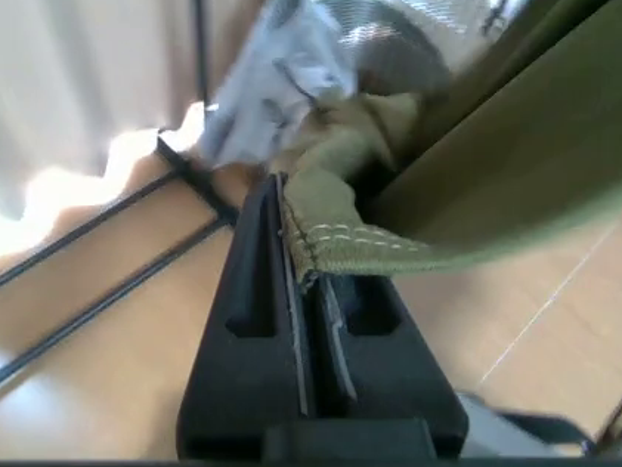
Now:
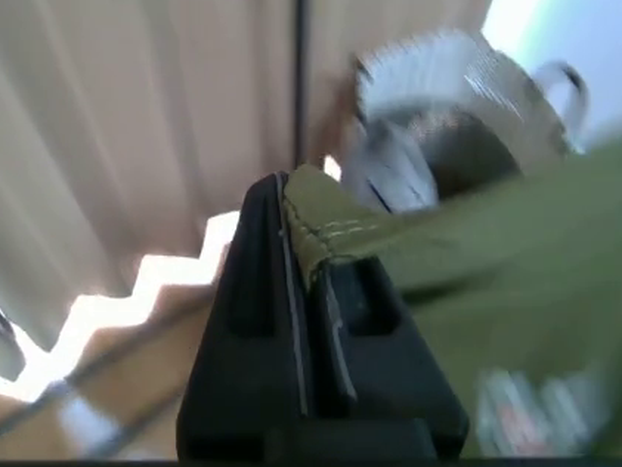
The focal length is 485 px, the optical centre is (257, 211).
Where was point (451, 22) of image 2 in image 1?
out of view
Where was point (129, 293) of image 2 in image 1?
[20, 216]
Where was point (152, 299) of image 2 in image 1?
[50, 222]
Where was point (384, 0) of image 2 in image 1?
out of view
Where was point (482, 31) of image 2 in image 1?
out of view
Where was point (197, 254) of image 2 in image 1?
[100, 173]
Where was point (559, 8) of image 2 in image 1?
out of view
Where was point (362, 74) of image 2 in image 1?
out of view
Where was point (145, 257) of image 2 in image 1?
[38, 174]
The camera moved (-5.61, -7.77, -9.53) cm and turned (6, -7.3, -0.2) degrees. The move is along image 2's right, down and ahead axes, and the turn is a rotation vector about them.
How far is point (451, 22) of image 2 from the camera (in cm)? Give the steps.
Match in image 1: out of view, so can't triangulate
Depth by eye: about 122.0 cm
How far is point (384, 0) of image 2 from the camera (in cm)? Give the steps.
Match in image 1: out of view, so can't triangulate
Depth by eye: about 99.9 cm
